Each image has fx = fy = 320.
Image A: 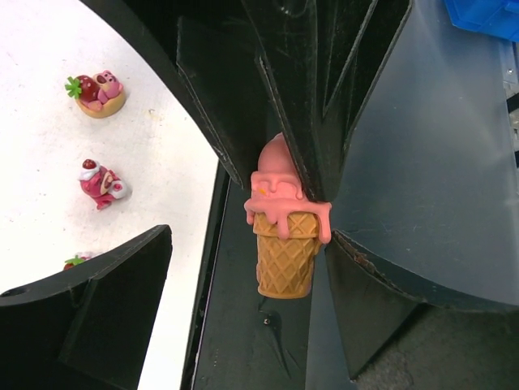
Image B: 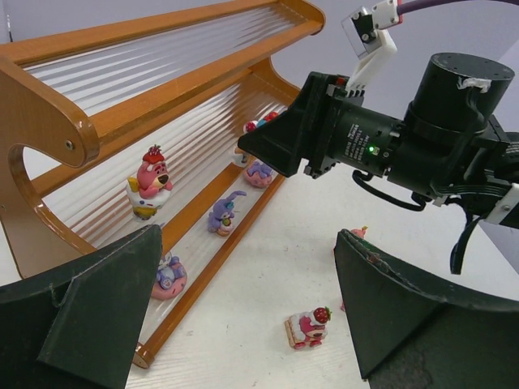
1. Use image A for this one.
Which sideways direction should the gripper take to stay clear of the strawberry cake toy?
right
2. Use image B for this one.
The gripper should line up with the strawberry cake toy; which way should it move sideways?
left
